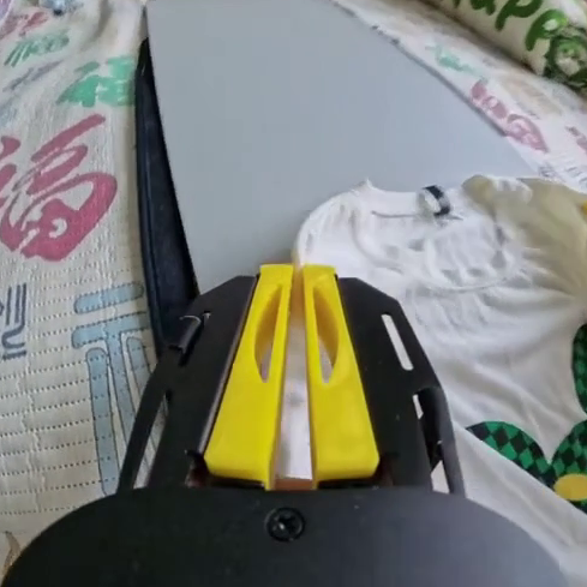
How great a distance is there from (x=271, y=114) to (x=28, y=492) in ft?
1.91

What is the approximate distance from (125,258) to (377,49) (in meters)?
0.78

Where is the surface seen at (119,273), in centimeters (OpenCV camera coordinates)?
(-19.5, -2.0, 34.9)

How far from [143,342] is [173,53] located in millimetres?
619

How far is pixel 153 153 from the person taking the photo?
0.43 meters

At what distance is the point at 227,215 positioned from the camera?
380 mm

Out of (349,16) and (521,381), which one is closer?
(521,381)

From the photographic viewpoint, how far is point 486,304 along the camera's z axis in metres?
0.36

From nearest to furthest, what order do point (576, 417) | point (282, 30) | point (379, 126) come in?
point (576, 417) < point (379, 126) < point (282, 30)

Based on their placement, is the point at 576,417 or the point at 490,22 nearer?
the point at 576,417

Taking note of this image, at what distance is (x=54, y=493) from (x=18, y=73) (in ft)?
3.01

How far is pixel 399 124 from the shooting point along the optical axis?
519mm

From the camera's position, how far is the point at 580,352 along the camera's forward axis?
0.35 m

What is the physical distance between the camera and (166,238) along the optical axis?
1.188 feet

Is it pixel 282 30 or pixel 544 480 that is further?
pixel 282 30

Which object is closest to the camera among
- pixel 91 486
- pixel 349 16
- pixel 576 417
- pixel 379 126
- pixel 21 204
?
pixel 91 486

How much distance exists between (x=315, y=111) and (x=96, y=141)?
0.36m

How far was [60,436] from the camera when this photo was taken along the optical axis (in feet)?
0.85

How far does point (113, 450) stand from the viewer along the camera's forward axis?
0.27 m

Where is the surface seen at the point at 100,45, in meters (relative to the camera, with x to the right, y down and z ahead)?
(-0.481, -0.597, 0.601)

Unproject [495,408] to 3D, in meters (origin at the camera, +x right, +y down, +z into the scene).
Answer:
(0.208, 0.123, 0.305)

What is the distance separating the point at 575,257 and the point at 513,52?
1.28 m

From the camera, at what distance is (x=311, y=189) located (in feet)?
1.36
